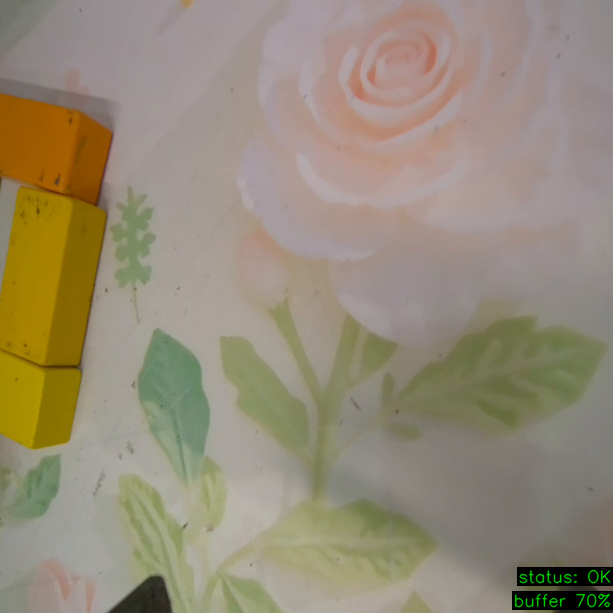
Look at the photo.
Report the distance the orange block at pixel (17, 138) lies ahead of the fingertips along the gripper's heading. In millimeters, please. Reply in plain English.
Along where the gripper points, the separation between its tips and the orange block at pixel (17, 138) is 106 mm.

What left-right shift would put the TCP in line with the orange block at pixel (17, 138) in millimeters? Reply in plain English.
The left/right gap between the gripper fingers and the orange block at pixel (17, 138) measures 133 mm to the left.

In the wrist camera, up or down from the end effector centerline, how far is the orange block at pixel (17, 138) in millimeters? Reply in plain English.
In end-effector coordinates, the vertical delta from the gripper's pointing axis to the orange block at pixel (17, 138) is 92 mm up.

